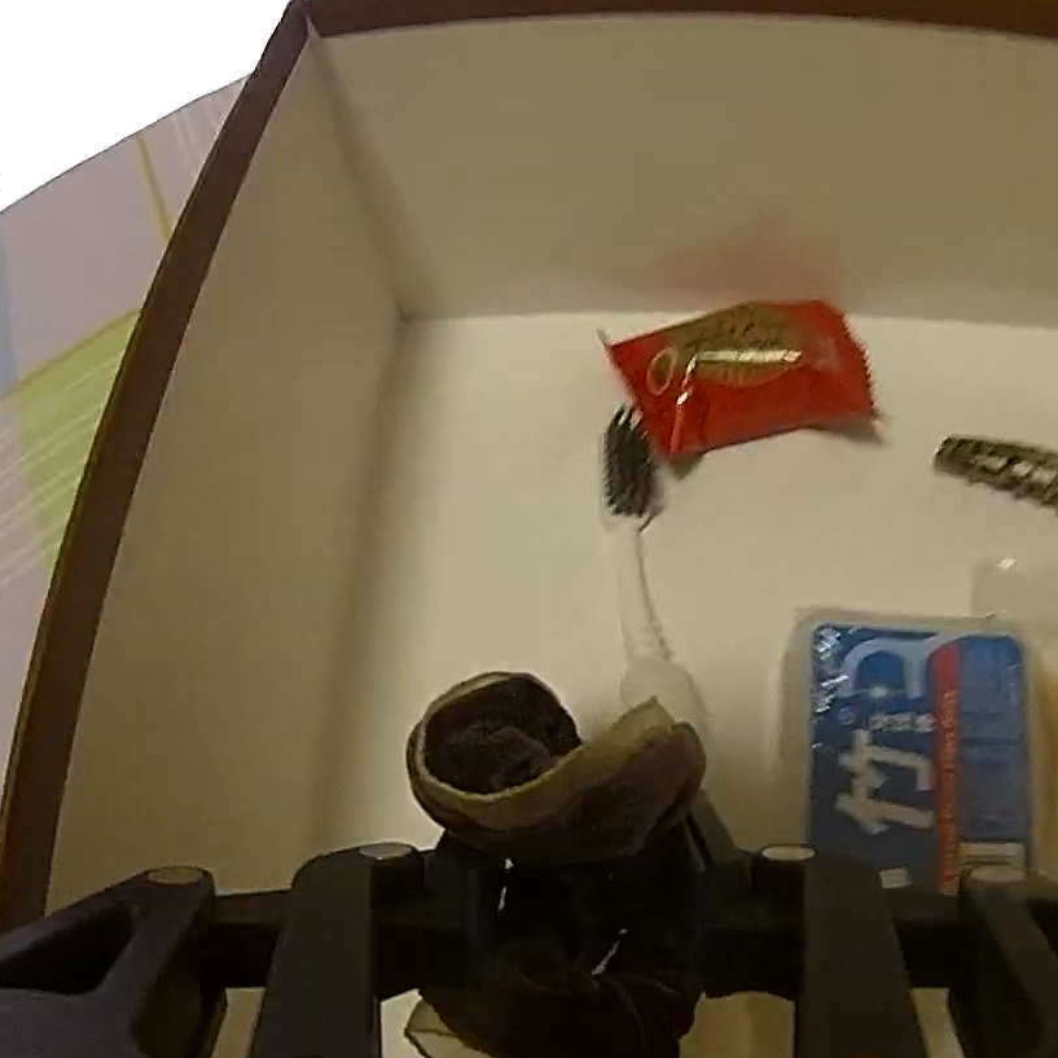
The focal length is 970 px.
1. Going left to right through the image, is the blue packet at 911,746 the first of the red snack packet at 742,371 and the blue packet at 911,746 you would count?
No.
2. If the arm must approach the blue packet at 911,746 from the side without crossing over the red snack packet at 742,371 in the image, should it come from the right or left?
Right.
